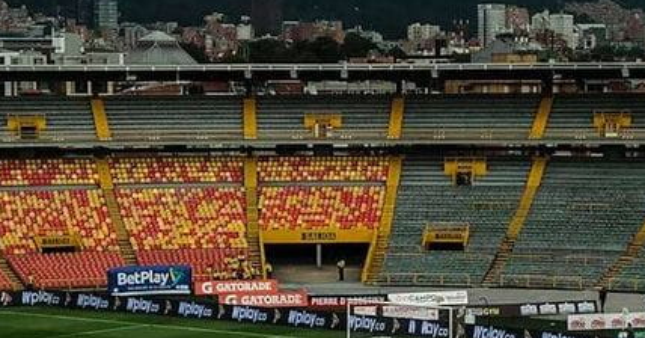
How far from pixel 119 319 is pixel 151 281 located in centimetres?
596

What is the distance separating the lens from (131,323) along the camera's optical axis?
220 feet

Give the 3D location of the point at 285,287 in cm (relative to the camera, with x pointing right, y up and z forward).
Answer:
(-179, -579, 7945)

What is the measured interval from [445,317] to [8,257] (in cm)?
2729

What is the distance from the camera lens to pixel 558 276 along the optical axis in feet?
253

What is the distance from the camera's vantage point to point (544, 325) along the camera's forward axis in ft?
211

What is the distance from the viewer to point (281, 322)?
66031mm

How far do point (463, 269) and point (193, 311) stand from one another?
51.9ft

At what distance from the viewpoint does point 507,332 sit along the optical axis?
58.8 metres

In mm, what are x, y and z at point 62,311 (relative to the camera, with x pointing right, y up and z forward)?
(-11300, -6214, 71410)

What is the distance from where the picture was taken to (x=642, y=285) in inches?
2943

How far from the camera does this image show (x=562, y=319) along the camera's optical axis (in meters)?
67.0

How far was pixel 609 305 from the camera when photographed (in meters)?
70.9

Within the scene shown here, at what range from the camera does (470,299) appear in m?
72.5

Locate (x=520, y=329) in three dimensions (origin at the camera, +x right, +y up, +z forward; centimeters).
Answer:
(723, -586, 5879)
